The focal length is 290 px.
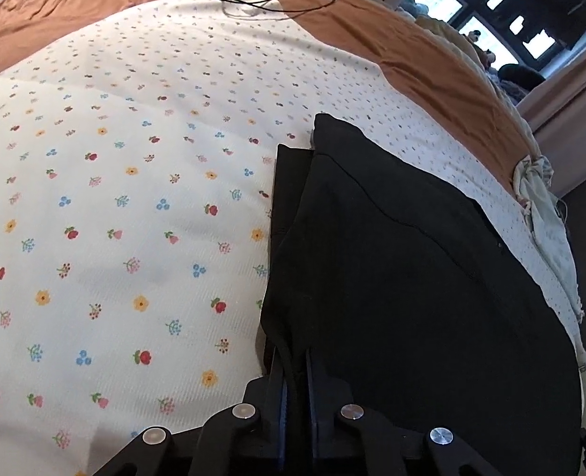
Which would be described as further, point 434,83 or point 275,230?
point 434,83

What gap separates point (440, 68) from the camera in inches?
23.29

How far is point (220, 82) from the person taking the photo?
253 mm

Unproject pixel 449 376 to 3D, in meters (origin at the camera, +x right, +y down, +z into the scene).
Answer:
(0.099, 0.083, 0.147)

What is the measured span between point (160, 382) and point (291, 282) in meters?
0.074

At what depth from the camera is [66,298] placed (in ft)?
0.310

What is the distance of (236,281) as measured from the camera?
14.0 centimetres

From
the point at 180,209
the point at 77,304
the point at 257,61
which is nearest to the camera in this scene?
the point at 77,304

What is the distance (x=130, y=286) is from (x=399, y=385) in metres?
0.143

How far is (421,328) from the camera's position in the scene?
0.158 meters

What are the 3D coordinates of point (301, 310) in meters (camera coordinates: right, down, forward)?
(0.004, 0.032, 0.125)

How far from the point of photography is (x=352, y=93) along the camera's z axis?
0.405m

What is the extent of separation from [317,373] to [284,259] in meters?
0.065

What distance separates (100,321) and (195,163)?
4.27 inches

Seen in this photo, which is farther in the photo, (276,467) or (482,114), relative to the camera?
(482,114)

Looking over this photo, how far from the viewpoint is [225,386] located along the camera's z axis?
109mm

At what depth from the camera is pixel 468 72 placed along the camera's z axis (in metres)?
0.607

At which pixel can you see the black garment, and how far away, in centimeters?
(411, 291), 17.0 centimeters
